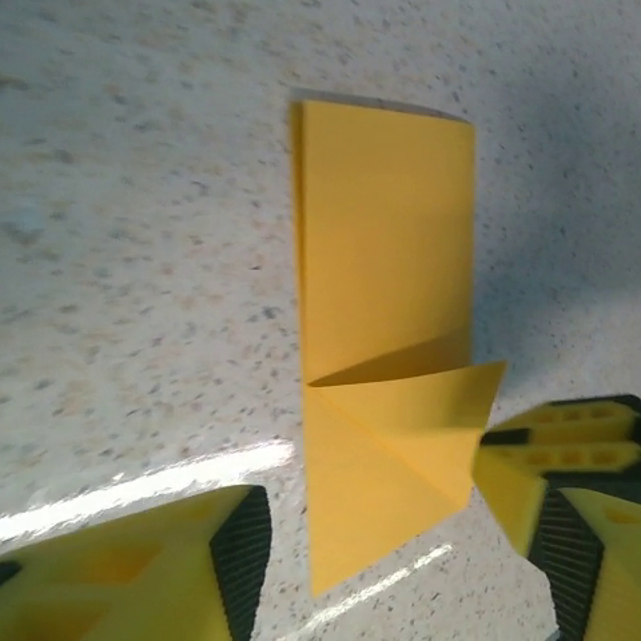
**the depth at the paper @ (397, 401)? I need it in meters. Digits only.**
0.224

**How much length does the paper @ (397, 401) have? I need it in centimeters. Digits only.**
19.0

